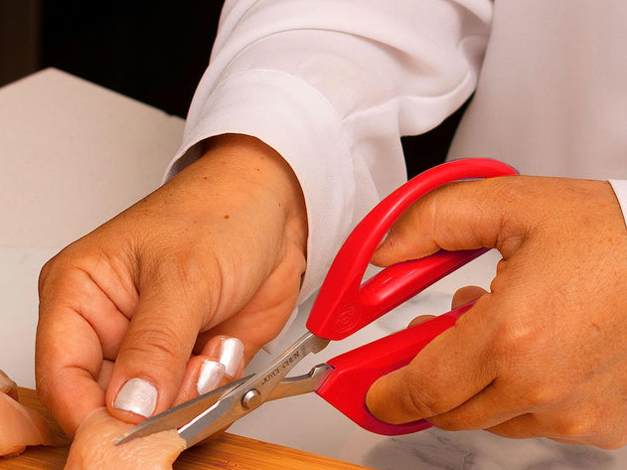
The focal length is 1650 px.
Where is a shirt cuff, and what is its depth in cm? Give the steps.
Location: (292, 141)
Edge pixels: (229, 78), (348, 233)
Span in the image = √((348 − 229)² + (233 − 78)²) = 195 px
True span ≈ 7.3 cm
Depth = focal length × true span / span in the image = 1650 × 7.3 / 195 = 61.8 cm
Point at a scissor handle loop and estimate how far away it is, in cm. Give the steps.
Location: (399, 277)
Edge pixels: (316, 333), (483, 158)
Span in the image = √((483 − 316)² + (333 − 158)²) = 242 px
True span ≈ 7.9 cm
Depth = focal length × true span / span in the image = 1650 × 7.9 / 242 = 53.9 cm
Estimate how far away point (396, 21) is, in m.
0.672
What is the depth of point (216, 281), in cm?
54.7
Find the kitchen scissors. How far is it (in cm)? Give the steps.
Location: (342, 322)
Edge pixels: (115, 441), (512, 170)
Span in the image = √((512 − 115)² + (441 − 170)²) = 481 px
True span ≈ 15.6 cm
Depth = focal length × true span / span in the image = 1650 × 15.6 / 481 = 53.5 cm
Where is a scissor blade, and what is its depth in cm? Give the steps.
Location: (257, 391)
Edge pixels: (184, 439), (327, 344)
Span in the image = √((327 − 184)² + (439 − 344)²) = 172 px
True span ≈ 5.4 cm
Depth = focal length × true span / span in the image = 1650 × 5.4 / 172 = 51.8 cm
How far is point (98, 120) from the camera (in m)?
0.829
